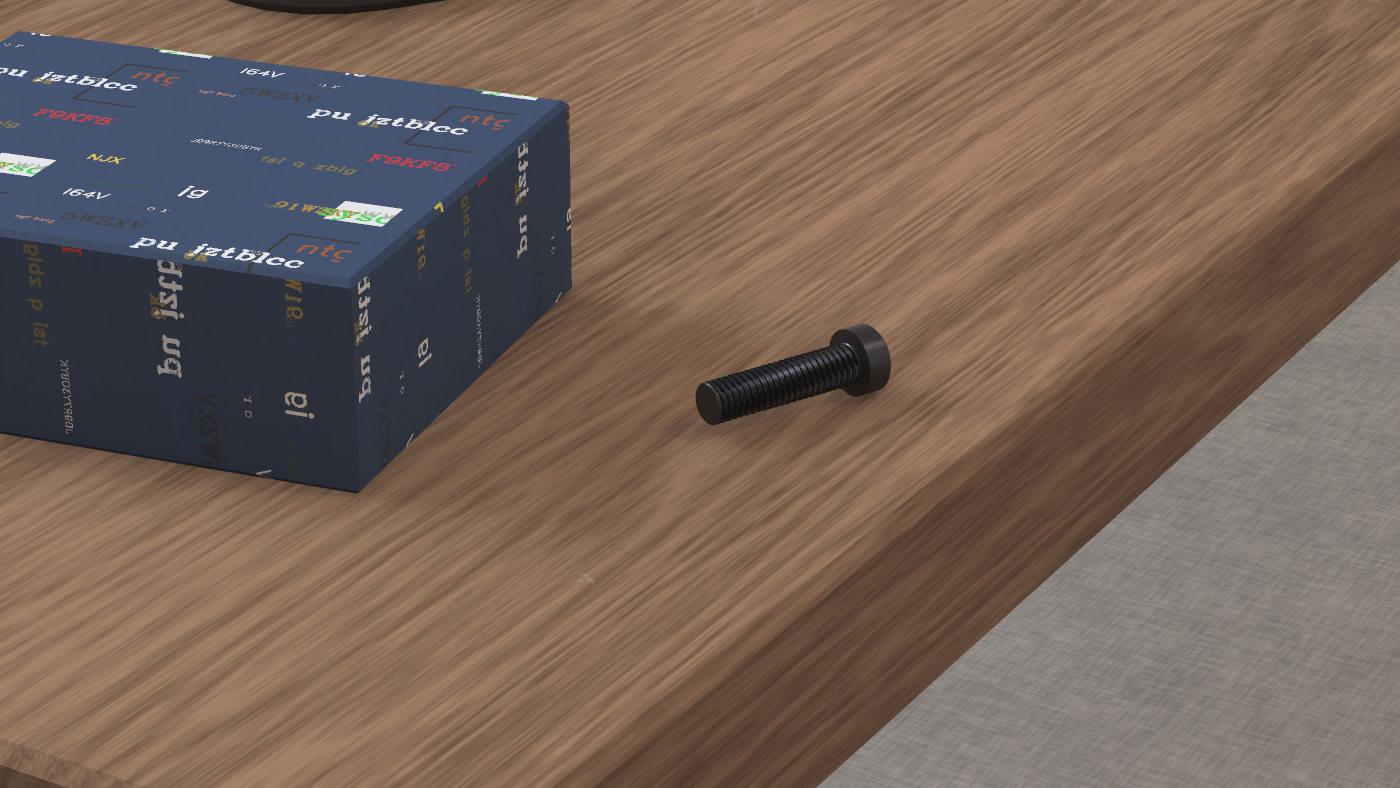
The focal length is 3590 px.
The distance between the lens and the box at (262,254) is 45.0 cm.
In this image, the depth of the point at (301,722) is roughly 40.1 cm.
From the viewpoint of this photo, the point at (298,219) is 46.1 cm away.
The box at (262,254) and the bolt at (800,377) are 7.4 cm apart.
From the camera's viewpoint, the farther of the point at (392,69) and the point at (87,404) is the point at (392,69).
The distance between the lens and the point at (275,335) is 44.8 cm.
